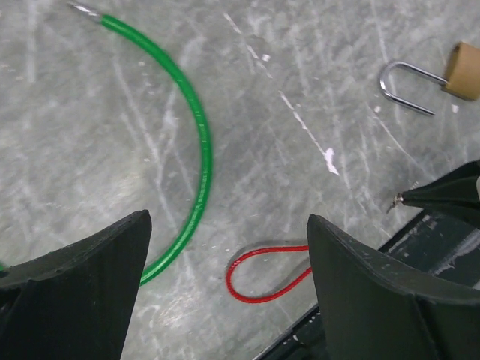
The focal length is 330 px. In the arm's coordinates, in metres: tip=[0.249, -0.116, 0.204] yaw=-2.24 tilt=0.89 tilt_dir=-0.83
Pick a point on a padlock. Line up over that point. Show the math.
Padlock: at (466, 82)
Going straight down, the gripper lands at: (201, 197)
Error right in the picture ≈ 0.309 m
Error up in the picture ≈ 0.136 m
Picture right, in the arm's axes = (cos(yaw), sin(yaw)) = (cos(-2.24), sin(-2.24)) = (-0.620, -0.784)
Picture up, in the arm's axes = (-sin(yaw), cos(yaw)) = (0.784, -0.620)
Move = error right × picture right + error up × picture up = 0.309 × (-0.620, -0.784) + 0.136 × (0.784, -0.620) = (-0.085, -0.327) m
Goal = tip + move = (0.249, -0.116) + (-0.085, -0.327) = (0.164, -0.443) m
Distance to move = √((-0.085)² + (-0.327)²) = 0.338 m
Lined up already (within 0.02 m)? 0.338 ≥ 0.02, so no
